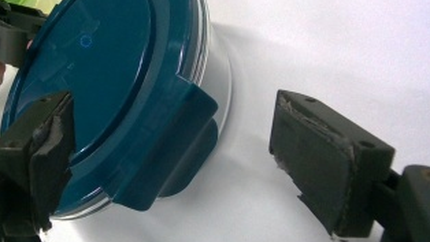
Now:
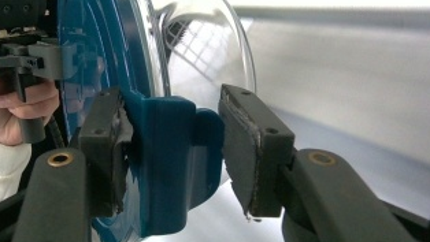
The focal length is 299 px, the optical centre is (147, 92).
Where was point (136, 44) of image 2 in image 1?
moved
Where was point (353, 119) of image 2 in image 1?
out of view
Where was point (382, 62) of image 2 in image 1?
out of view
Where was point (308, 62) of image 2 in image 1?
out of view
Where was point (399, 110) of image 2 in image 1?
out of view
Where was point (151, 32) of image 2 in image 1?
moved
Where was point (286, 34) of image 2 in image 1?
out of view
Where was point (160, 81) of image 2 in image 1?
moved
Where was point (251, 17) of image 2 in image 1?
out of view
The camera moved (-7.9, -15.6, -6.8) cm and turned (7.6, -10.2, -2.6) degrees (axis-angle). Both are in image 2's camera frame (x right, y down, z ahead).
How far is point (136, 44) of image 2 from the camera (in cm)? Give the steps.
In image 1: it moved, so can't triangulate
Depth: about 9.4 cm
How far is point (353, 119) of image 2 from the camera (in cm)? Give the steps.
In image 1: out of view, so can't triangulate
Depth: about 28.4 cm
